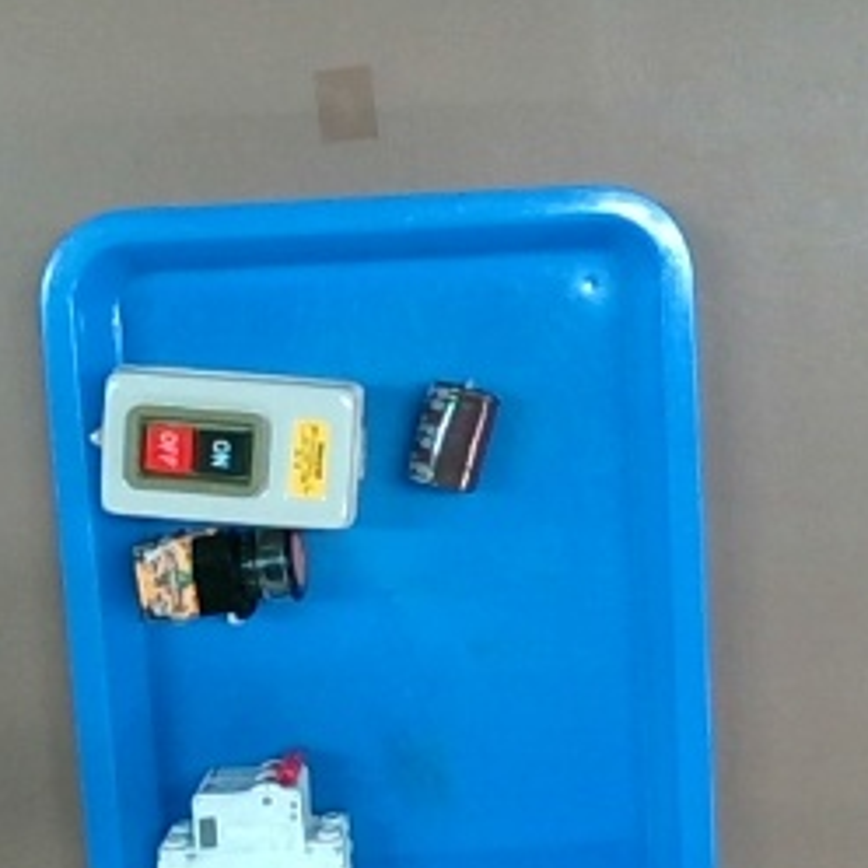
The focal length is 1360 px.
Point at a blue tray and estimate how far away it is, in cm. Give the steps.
Location: (484, 673)
Endpoints: (69, 610), (702, 575)
Apparent span = sqrt((702 - 69)^2 + (610 - 575)^2) = 634 px
True span: about 26.0 cm
Distance from the camera = focal length * true span / apparent span = 1360 * 26.0 / 634 = 55.8 cm
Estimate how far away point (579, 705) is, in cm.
59.5
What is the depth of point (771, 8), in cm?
56.6
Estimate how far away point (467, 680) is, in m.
0.593
